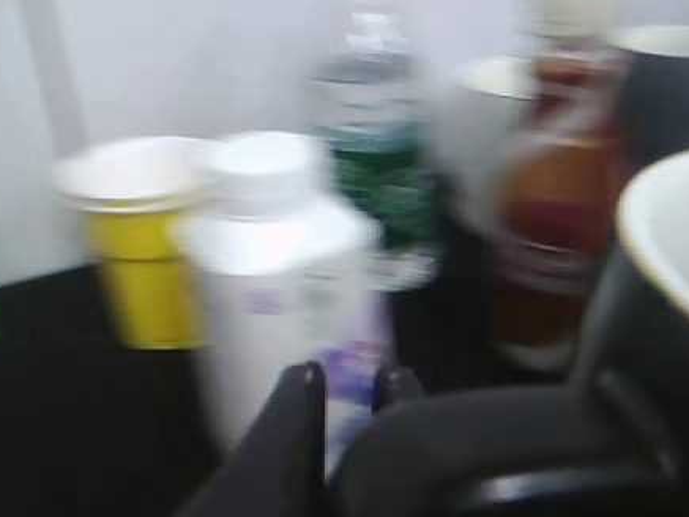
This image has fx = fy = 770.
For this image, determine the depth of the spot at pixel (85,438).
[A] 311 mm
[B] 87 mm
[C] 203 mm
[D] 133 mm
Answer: A
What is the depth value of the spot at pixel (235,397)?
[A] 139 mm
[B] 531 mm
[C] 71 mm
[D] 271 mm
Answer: D
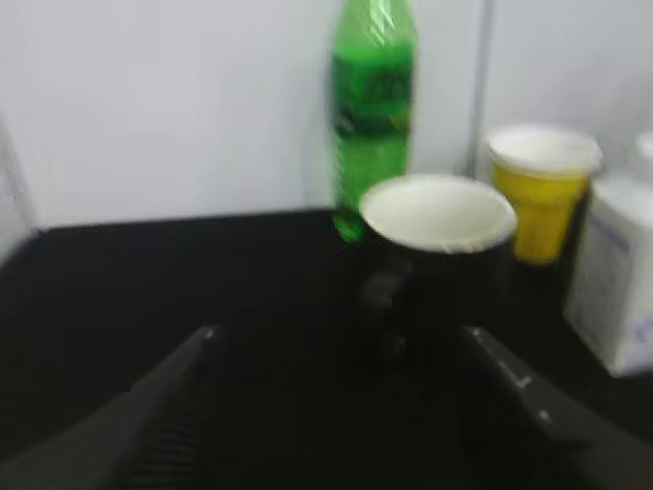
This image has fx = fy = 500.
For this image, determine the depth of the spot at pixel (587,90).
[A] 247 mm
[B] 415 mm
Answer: B
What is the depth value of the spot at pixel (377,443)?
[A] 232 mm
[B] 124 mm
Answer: A
